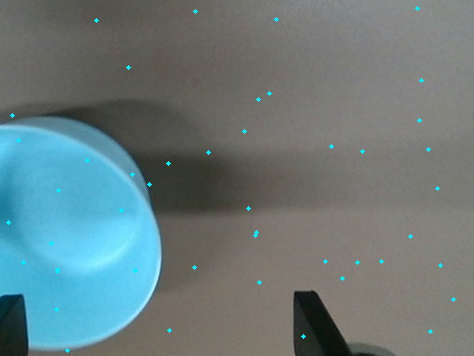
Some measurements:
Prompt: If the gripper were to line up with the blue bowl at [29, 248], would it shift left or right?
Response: left

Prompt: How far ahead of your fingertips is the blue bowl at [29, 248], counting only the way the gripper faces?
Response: ~9.8 cm

